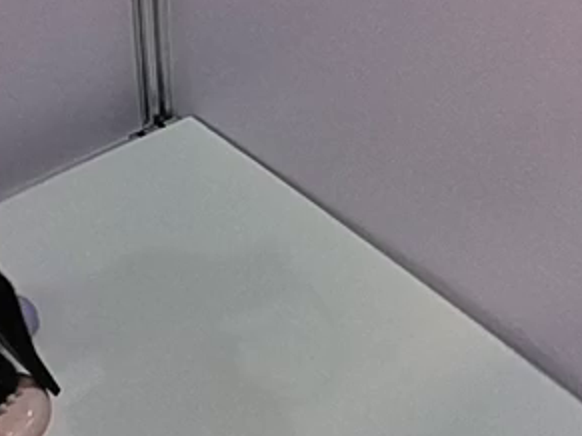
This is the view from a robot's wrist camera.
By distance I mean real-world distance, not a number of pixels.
distance pixel <125, 187> and pixel <249, 273>
Round it. 18cm
Camera-to-pixel <125, 187> range? Round it. 71cm
Estimate how far from the lens pixel <101, 423> is. Round it. 49cm
